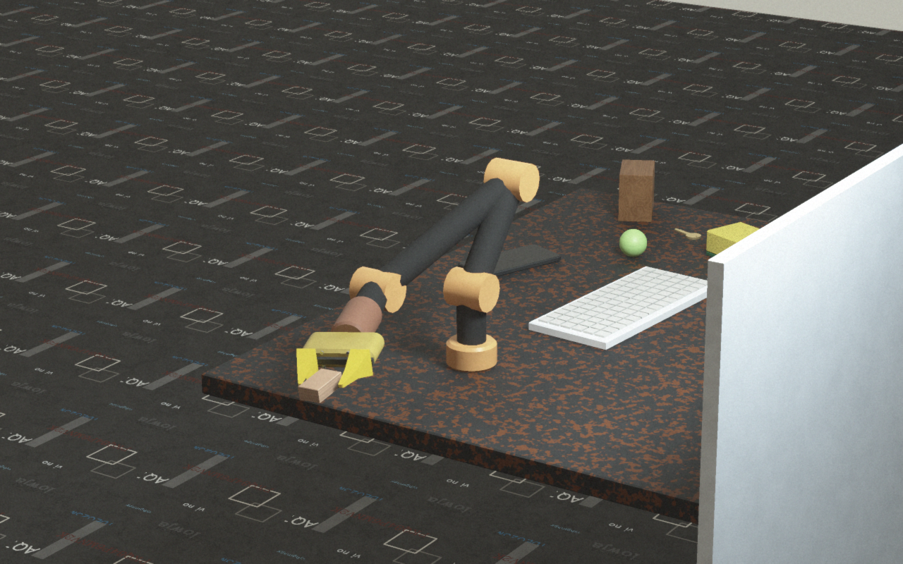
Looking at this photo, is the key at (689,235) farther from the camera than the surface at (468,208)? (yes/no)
yes

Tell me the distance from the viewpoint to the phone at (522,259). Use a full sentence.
The depth of the phone at (522,259) is 3.35m.

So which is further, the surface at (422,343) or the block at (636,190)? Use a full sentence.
Of the surface at (422,343) and the block at (636,190), the one sitting further away is the block at (636,190).

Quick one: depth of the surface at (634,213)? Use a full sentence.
The surface at (634,213) is at a depth of 3.54m.

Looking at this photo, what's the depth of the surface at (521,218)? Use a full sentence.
The range from the camera to the surface at (521,218) is 3.57m.

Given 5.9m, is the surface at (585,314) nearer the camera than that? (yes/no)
yes

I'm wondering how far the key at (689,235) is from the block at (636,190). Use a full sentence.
Between the block at (636,190) and the key at (689,235), the distance is 0.12m.

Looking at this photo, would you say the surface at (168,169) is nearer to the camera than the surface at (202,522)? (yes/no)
no

